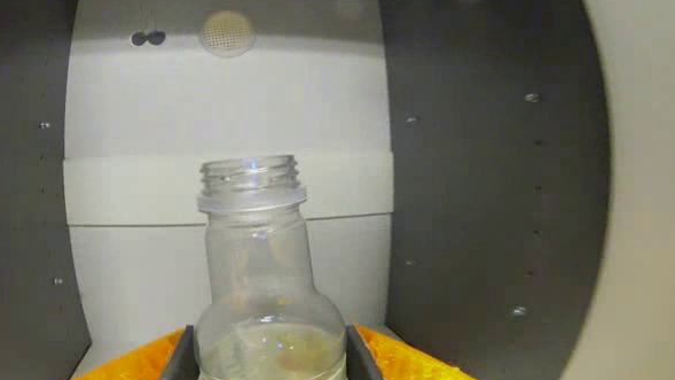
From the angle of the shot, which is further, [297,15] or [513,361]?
[297,15]

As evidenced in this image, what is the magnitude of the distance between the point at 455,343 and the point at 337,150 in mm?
224

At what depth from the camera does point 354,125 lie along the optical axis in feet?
1.138

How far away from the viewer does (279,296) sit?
10.8cm

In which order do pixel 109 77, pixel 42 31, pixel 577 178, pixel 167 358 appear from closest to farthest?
pixel 167 358 < pixel 577 178 < pixel 42 31 < pixel 109 77

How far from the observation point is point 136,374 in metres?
0.095

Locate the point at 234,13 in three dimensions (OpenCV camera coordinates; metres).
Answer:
(-0.094, -0.193, 0.304)

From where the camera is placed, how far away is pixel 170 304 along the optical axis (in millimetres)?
301

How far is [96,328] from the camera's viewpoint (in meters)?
0.278

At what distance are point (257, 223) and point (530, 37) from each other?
19.6 cm

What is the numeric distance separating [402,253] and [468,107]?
0.171 m

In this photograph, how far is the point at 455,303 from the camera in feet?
0.906

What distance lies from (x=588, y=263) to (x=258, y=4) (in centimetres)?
36.0

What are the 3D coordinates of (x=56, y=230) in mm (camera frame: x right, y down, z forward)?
(-240, 44, 248)

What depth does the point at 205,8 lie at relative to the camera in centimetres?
29.5

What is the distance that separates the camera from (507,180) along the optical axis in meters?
0.221

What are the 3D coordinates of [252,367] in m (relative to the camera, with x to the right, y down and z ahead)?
(-0.024, 0.062, 0.098)

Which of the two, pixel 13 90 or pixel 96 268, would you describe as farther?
pixel 96 268

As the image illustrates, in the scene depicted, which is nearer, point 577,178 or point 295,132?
point 577,178

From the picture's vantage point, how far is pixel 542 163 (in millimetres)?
191

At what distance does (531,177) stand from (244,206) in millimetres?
176

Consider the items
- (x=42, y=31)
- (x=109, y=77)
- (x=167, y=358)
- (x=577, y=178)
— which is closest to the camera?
(x=167, y=358)

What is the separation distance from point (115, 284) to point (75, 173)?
0.398 feet
